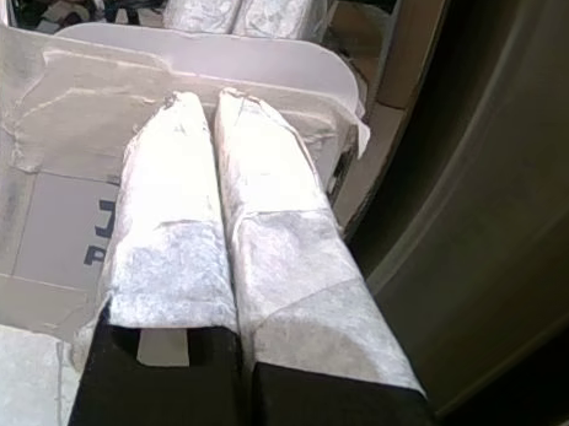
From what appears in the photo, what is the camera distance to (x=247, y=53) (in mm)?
142

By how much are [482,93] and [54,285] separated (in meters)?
0.10

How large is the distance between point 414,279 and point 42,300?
88mm

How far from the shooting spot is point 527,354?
0.754ft

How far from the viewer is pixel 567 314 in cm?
21.7

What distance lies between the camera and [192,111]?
133 mm

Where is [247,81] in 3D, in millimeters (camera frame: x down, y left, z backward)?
(-24, 7, -143)

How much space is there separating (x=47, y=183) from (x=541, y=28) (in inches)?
3.84

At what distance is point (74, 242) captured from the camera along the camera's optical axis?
17.4cm

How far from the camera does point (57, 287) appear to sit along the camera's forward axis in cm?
18.0

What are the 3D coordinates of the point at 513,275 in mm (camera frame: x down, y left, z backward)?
(14, -53, -203)

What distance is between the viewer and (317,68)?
0.14 metres

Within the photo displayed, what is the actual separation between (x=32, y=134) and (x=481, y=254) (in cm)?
10.5

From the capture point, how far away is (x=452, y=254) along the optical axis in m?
0.19

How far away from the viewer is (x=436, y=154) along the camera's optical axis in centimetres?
16.4

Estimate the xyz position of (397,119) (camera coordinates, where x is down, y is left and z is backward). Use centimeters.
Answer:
(-1.8, -2.0, -15.3)
